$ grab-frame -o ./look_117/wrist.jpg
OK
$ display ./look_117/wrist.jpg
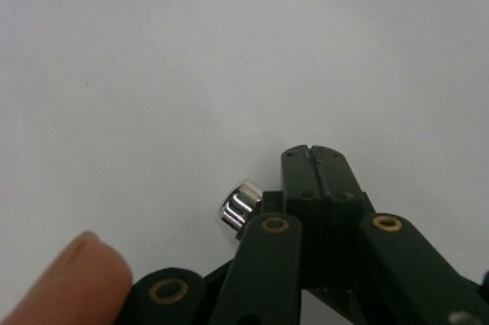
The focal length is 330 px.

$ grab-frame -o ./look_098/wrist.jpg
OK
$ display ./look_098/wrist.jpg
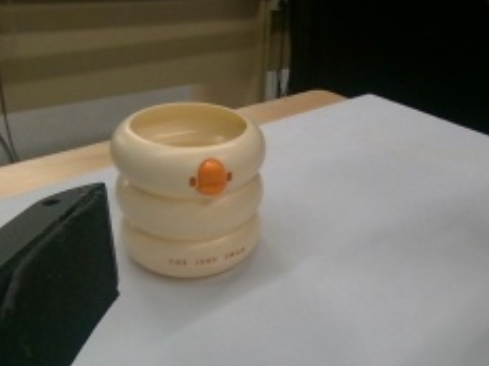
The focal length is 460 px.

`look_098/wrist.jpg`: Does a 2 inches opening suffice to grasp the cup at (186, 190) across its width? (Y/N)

N

